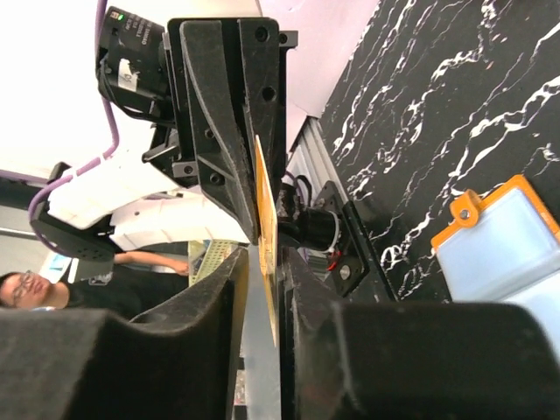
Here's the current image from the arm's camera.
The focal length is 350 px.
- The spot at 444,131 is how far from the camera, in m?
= 0.37
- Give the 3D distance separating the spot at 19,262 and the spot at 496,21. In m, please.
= 3.19
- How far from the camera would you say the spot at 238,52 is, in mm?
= 190
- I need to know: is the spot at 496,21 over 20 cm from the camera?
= Yep.
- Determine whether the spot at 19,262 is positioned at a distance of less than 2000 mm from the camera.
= Nope.
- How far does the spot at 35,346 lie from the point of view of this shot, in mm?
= 31
